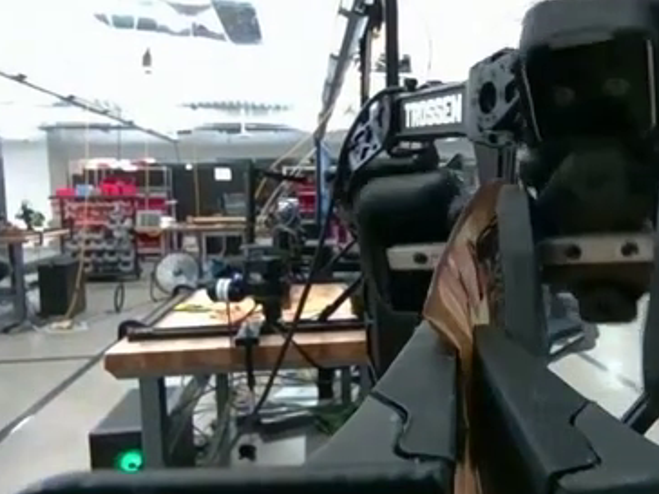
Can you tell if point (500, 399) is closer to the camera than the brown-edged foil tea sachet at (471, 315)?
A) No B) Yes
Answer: B) Yes
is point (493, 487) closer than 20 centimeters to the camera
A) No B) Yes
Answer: B) Yes
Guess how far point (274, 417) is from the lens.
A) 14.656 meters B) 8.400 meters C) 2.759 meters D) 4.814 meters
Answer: C) 2.759 meters
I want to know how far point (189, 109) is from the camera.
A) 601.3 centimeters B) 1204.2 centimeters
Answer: A) 601.3 centimeters
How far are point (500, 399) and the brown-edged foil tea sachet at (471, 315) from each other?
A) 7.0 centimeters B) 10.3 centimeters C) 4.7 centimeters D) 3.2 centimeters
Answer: D) 3.2 centimeters
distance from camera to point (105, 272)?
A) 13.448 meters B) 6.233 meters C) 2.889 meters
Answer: B) 6.233 meters
